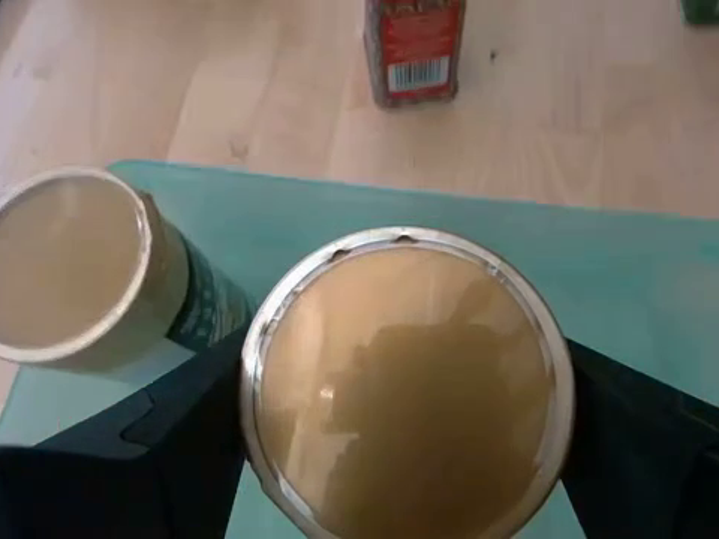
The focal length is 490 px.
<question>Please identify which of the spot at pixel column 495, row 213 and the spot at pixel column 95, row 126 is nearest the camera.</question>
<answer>That's the spot at pixel column 495, row 213.</answer>
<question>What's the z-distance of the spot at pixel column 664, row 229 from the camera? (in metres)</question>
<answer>Estimated at 0.236 meters.</answer>
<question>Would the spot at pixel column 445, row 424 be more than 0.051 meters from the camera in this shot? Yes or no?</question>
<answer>Yes</answer>
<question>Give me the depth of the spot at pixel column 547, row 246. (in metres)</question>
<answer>The depth is 0.238 meters.</answer>
